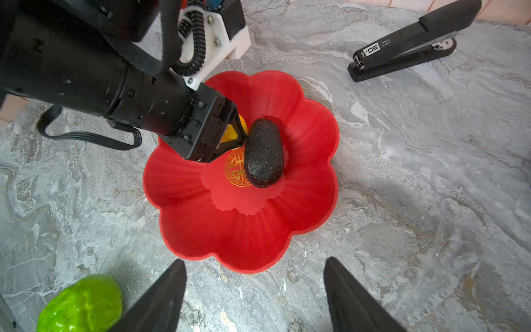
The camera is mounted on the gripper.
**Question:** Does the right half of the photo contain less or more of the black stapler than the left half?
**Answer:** more

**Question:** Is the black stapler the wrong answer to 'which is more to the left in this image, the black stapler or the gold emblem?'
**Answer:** yes

